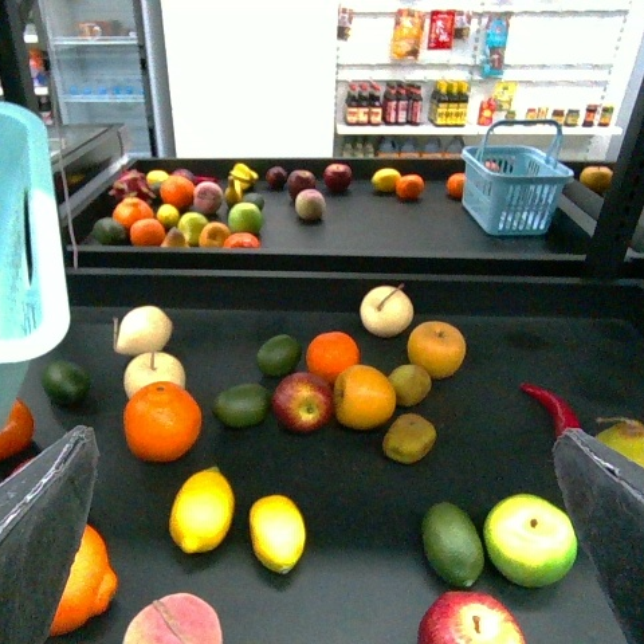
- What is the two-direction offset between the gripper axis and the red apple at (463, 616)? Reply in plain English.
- Shift it 141 mm to the right and 346 mm down.
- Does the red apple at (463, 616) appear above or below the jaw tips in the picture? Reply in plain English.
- In the picture, the red apple at (463, 616) is below the jaw tips.
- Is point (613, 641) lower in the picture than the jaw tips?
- Yes.
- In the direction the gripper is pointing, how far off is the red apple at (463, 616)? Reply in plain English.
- About 179 mm.
